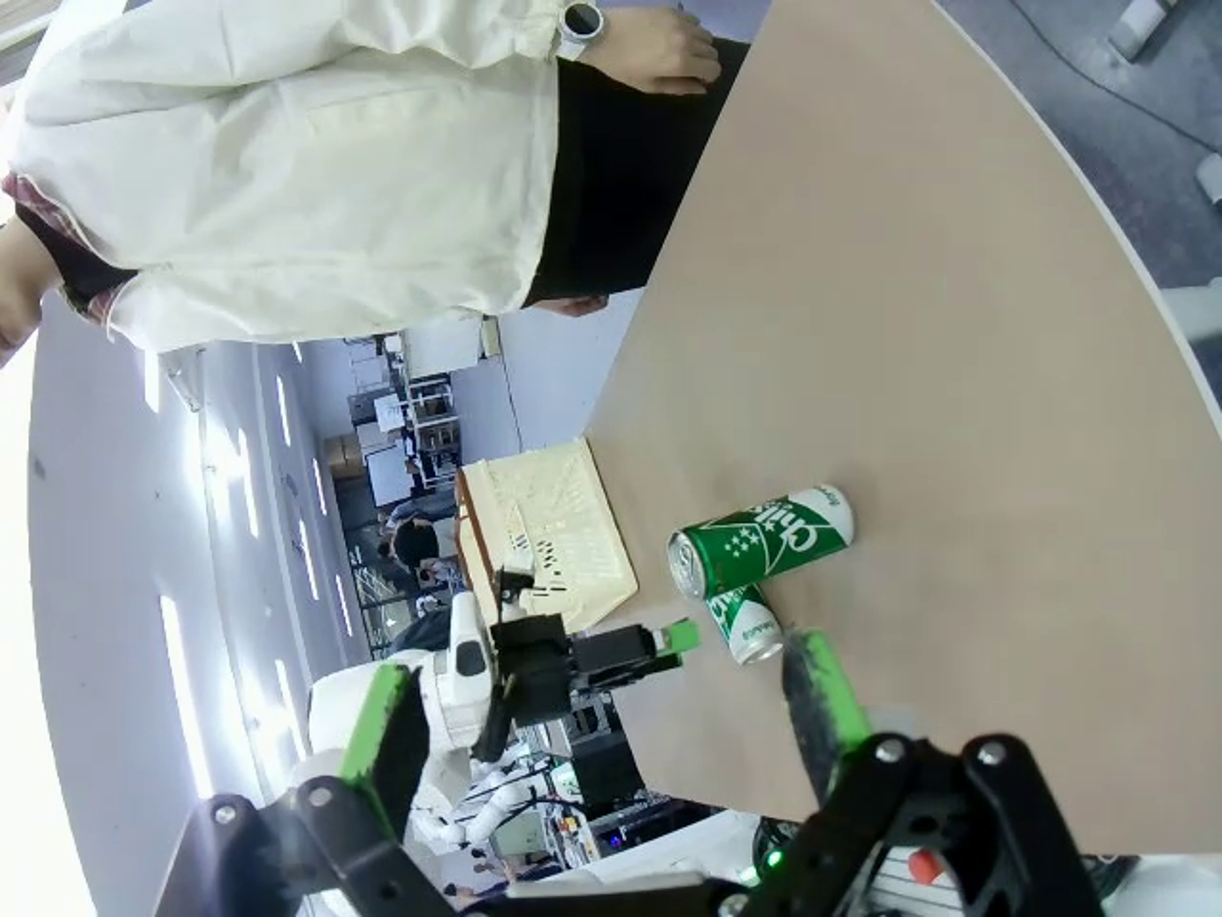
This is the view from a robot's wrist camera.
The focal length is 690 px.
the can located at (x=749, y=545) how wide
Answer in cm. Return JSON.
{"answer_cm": 4.9}
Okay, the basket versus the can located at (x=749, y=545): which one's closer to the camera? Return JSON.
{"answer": "can"}
